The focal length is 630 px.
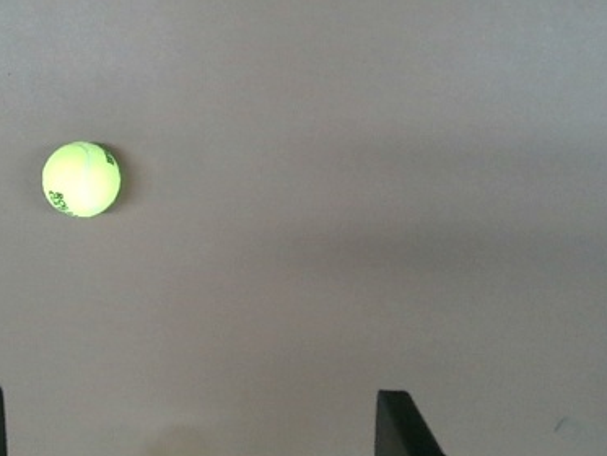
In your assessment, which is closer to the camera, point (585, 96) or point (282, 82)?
point (282, 82)

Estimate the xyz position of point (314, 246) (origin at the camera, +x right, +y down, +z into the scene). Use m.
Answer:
(0.009, 0.017, 0.624)

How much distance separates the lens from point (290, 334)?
0.641 metres

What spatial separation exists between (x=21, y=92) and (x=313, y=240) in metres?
0.310

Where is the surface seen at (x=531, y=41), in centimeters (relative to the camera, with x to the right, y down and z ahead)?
(21.1, -17.5, 60.5)

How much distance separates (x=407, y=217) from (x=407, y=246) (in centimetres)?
2.9

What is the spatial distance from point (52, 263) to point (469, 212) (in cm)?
40.9

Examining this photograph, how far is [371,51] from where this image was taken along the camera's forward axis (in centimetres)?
58.8

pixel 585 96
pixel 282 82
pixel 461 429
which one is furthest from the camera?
pixel 461 429

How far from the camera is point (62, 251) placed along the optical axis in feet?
1.949

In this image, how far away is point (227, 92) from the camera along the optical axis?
579mm

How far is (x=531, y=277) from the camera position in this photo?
65.8 centimetres

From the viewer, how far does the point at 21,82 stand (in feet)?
1.816

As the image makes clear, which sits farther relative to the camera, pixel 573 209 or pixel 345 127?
pixel 573 209

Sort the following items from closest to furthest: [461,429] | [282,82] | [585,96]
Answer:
1. [282,82]
2. [585,96]
3. [461,429]

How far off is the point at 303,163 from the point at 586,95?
0.277 metres

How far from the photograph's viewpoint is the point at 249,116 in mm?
587

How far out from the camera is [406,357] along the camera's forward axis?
2.168 ft

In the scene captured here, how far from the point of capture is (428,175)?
24.48 inches

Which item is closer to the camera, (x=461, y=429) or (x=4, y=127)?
(x=4, y=127)

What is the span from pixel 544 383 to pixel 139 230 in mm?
440

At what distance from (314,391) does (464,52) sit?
362 mm

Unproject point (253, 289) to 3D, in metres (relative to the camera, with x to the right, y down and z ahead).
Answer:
(-0.051, 0.059, 0.625)
